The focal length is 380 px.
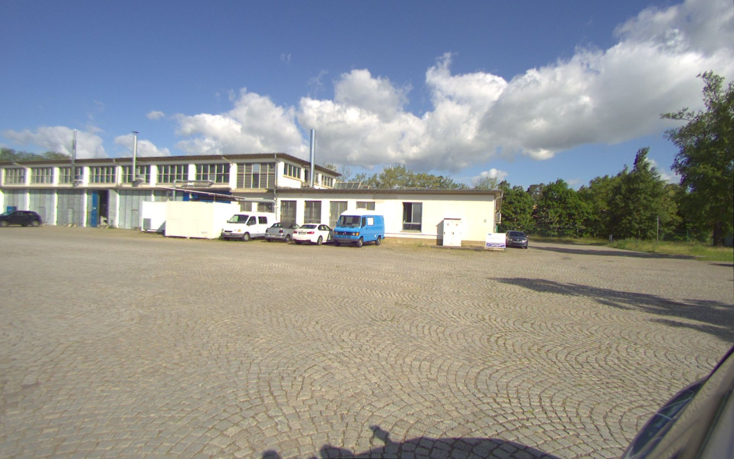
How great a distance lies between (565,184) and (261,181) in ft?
201

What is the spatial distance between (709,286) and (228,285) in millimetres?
14693

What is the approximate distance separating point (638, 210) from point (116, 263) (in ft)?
203

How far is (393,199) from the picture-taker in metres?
30.3

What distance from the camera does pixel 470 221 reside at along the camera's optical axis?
28.2m

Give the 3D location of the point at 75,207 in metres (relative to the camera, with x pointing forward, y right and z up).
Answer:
(43.31, -32.70, 1.93)

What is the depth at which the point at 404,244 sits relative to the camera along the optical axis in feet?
93.7

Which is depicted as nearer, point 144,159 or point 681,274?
point 681,274

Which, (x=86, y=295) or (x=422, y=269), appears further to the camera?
(x=422, y=269)

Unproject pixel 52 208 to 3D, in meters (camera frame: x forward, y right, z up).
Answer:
(44.61, -36.44, 1.88)

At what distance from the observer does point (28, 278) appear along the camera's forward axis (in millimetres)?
8414

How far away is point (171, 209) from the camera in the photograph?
94.3 ft

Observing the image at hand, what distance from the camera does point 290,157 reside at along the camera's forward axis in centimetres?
3515

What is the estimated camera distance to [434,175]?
77684 mm

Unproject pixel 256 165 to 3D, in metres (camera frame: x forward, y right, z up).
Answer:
(35.15, -9.81, 5.31)

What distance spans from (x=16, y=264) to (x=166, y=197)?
87.5ft

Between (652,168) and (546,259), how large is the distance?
4507 centimetres

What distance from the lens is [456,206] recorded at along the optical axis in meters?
28.6

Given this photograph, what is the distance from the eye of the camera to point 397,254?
1952cm

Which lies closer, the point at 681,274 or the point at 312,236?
the point at 681,274

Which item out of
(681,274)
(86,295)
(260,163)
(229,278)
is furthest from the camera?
(260,163)

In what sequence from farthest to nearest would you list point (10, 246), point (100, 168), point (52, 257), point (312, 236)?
1. point (100, 168)
2. point (312, 236)
3. point (10, 246)
4. point (52, 257)

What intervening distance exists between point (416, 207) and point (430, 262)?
46.4 feet
